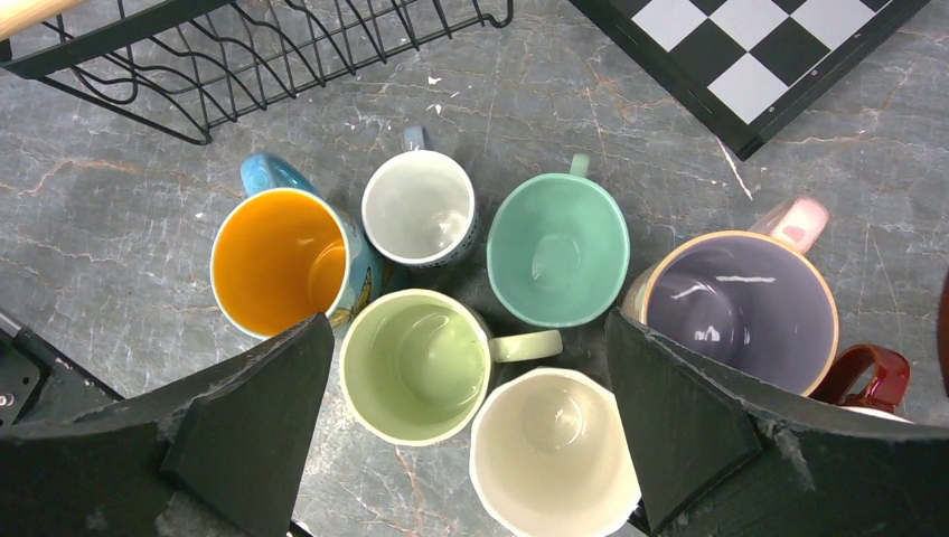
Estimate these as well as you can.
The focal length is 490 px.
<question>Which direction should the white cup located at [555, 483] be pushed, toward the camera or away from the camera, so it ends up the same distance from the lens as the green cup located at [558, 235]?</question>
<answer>away from the camera</answer>
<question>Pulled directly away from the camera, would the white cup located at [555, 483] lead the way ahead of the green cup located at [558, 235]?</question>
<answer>no</answer>
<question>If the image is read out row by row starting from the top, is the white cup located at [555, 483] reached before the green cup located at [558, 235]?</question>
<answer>no</answer>
